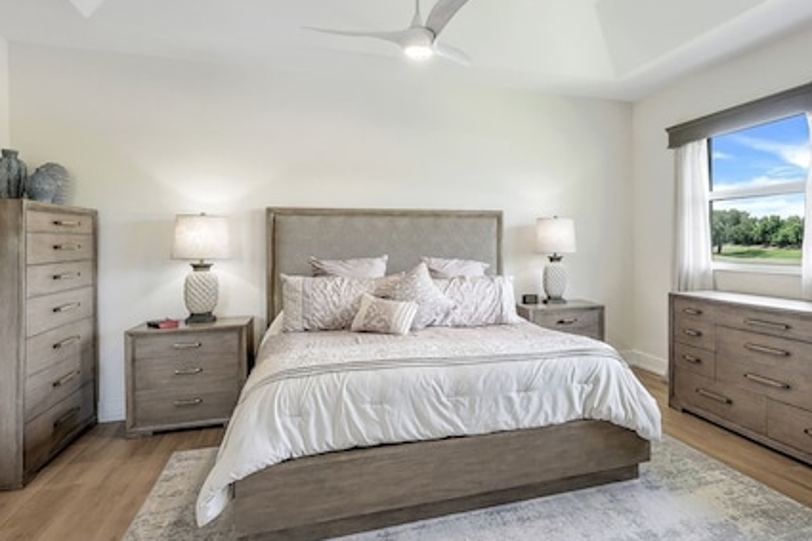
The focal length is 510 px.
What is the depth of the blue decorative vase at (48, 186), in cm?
323.4
